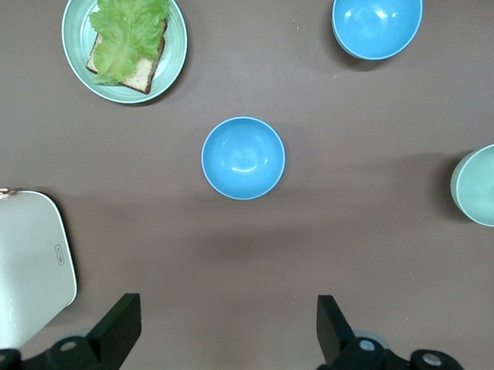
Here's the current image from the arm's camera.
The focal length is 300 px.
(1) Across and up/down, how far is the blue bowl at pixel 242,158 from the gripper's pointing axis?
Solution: left 0.2 centimetres / up 8.3 centimetres
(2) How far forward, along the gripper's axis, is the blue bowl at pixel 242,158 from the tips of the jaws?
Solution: 36.3 centimetres
